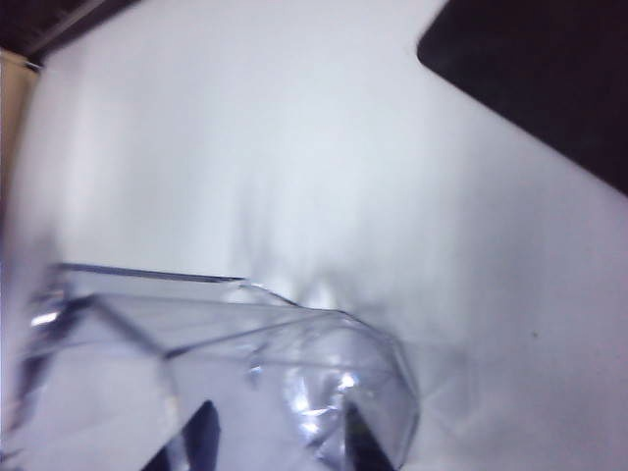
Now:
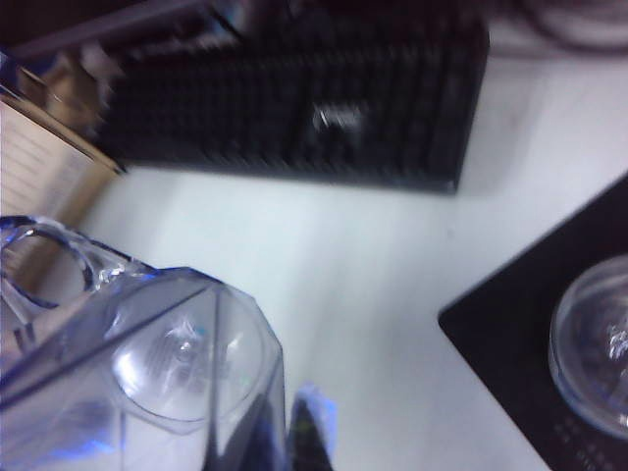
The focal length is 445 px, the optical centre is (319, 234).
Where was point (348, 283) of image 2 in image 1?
[274, 64]
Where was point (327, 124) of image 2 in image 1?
out of view
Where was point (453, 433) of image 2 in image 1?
[471, 231]
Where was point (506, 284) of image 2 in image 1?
out of view
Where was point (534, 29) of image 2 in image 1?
out of view
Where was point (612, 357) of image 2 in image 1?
out of view
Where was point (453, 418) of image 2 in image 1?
[467, 206]
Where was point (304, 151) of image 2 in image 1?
out of view
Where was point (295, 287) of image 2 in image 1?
[212, 107]
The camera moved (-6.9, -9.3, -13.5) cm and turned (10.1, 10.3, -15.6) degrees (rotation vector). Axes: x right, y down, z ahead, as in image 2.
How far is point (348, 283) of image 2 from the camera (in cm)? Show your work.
Same point in image 1: (274, 64)
Lens distortion: small
Corrected for the turn = (274, 64) rotated by (-10.1, -10.3, 15.6) degrees = (233, 129)
Parallax in y = 129 − 283 = -154 px
Pixels from centre = 129 − 234 = -105 px
Depth = (focal length × move down − pixels from centre × move ahead) ÷ parallax = (445 × (-9.3) − (-105) × (-13.5)) ÷ (-154) = (-4138.5 − 1417.5) ÷ (-154) = -5556 ÷ (-154) = 36.1 cm
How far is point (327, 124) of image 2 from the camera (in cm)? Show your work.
Same point in image 1: out of view, so can't triangulate
Depth ≈ 38.3 cm
